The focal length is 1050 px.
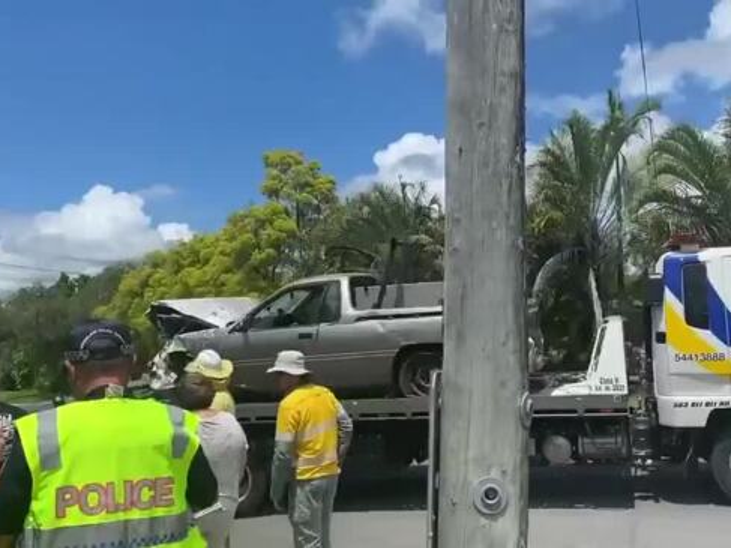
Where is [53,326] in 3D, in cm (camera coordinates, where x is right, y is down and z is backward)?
(-1441, 243, -4887)

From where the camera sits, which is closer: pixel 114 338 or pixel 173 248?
pixel 114 338

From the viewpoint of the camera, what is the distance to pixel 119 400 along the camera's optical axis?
2.82m

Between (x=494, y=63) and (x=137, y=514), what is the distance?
1718mm

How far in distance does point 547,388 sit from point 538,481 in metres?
2.13

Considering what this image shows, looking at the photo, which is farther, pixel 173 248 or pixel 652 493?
pixel 173 248

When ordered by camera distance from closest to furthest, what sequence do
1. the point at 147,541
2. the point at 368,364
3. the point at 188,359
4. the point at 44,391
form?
the point at 147,541, the point at 188,359, the point at 368,364, the point at 44,391

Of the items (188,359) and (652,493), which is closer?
(188,359)

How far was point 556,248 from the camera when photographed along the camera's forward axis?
20585 mm

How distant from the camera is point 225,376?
6718 millimetres

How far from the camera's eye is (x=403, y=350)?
10938 mm

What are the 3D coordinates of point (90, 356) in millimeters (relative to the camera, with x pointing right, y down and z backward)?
(-753, 227, -2901)

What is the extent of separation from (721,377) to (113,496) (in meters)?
8.61

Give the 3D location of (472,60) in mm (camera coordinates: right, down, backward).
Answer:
(337, -675, -3303)

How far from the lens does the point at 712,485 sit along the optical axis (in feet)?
37.5

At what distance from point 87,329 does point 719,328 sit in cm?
837

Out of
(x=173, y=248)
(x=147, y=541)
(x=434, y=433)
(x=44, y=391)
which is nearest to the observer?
(x=147, y=541)

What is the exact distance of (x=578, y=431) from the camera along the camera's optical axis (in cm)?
1051

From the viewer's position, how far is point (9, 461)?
8.74 ft

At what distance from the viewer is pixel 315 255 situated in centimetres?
2886

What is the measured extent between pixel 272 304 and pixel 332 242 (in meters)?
15.2

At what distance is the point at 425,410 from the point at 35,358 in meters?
45.0

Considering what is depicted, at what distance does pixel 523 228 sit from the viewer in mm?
3290
